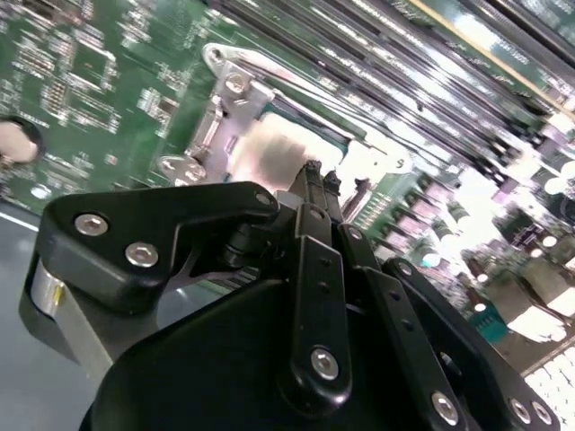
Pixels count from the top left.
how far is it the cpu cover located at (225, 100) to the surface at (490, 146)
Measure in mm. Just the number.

118

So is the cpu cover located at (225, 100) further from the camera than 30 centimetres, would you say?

no

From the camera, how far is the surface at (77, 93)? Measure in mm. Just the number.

155

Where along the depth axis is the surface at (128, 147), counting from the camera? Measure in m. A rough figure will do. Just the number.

0.17

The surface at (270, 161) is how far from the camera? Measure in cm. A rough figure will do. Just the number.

16

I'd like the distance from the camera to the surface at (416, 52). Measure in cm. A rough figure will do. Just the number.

14

